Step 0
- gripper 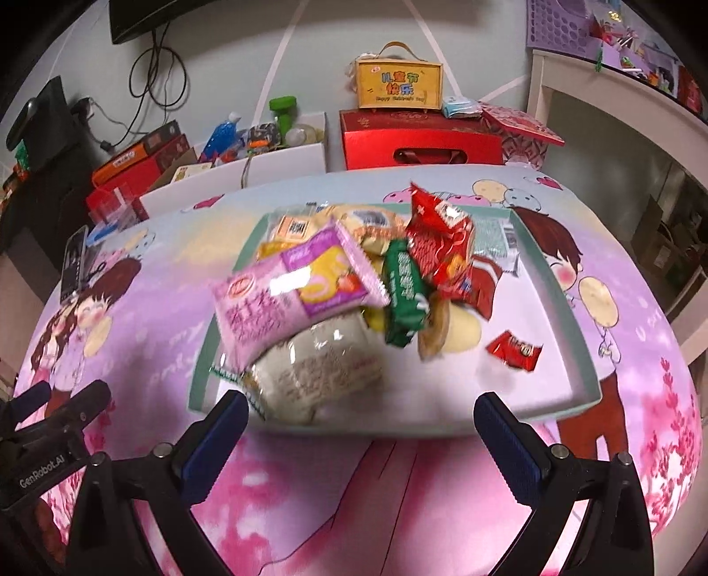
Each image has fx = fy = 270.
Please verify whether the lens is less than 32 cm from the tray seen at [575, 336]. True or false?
True
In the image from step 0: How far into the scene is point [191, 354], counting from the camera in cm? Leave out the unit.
21.4
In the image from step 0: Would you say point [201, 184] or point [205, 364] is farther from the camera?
point [201, 184]
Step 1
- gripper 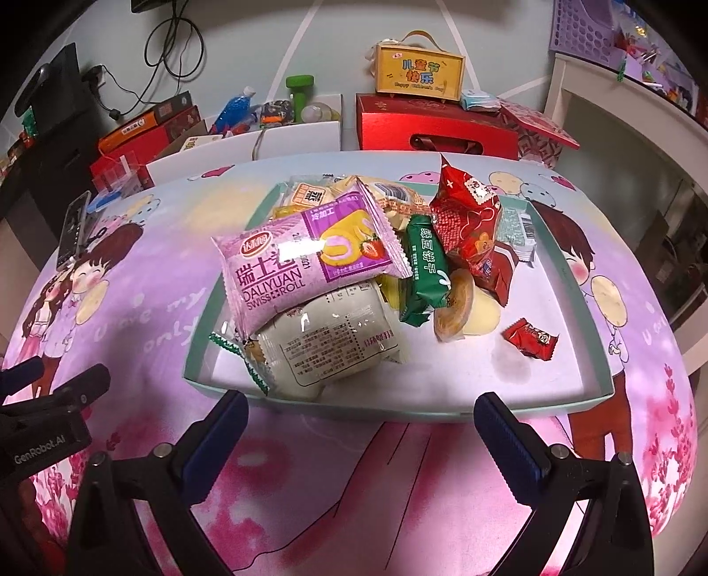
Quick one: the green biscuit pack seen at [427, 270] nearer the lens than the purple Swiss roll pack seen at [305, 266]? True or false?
False
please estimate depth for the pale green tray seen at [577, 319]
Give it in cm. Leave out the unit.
17.5
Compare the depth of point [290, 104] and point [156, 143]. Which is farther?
point [290, 104]
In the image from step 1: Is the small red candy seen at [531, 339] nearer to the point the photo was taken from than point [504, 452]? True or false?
False
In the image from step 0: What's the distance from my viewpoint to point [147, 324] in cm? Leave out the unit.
23.9
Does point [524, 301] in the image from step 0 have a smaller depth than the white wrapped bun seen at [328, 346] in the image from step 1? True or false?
False
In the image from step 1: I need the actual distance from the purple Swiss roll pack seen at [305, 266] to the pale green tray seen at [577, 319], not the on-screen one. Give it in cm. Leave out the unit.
21.7
